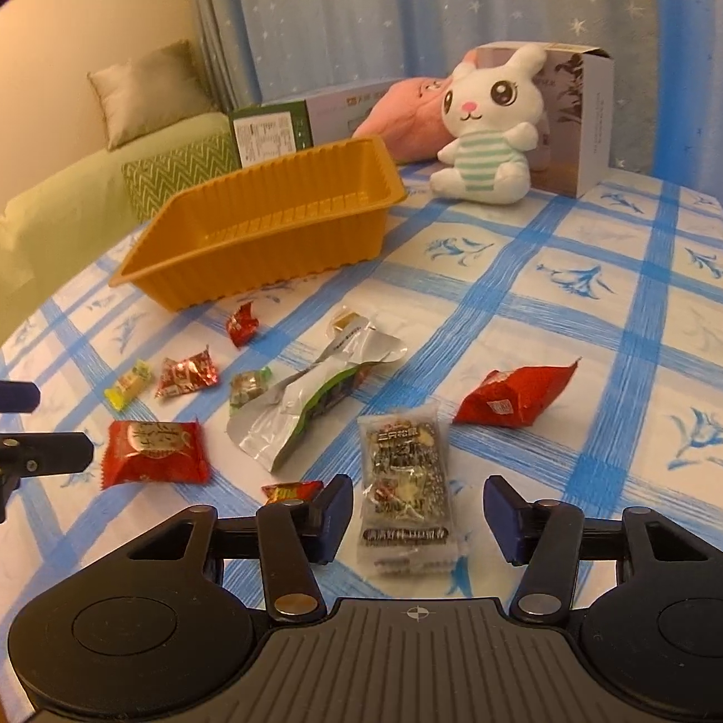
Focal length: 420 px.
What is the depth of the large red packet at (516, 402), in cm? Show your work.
Actual size: about 2.9 cm
Edges: (513, 371), (520, 427)
Size in the image = sqrt((520 - 513)^2 + (427 - 371)^2) = 56 px
Depth = focal length * actual size / size in the image = 420 * 2.9 / 56 = 21.8 cm
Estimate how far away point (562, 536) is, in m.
0.077
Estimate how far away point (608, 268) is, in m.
0.320
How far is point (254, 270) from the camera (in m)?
0.330
